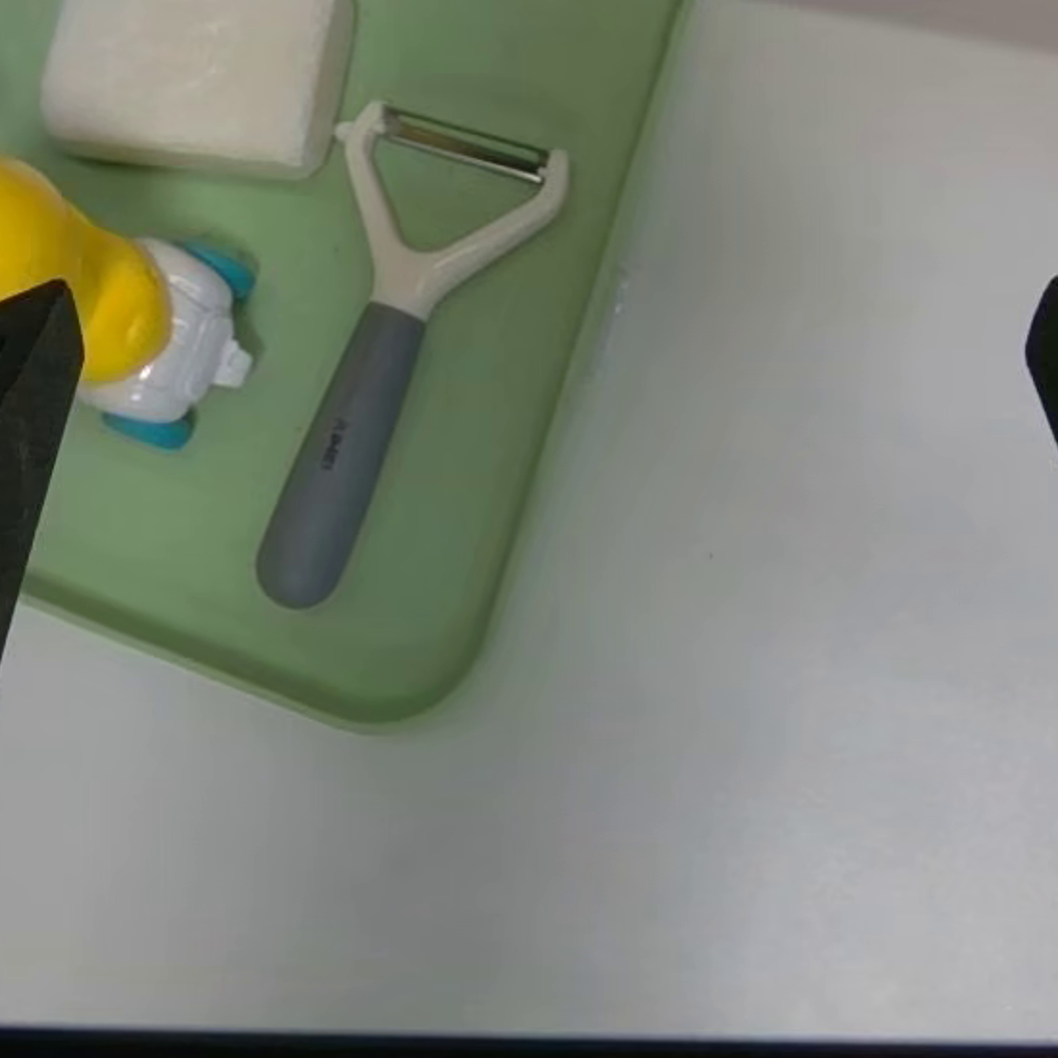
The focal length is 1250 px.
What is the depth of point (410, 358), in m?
0.343
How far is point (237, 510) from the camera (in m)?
0.359
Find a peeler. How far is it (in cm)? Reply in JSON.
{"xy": [318, 522], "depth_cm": 33.1}
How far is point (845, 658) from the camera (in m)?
0.317
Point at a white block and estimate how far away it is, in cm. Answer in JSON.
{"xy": [206, 35], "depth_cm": 35.4}
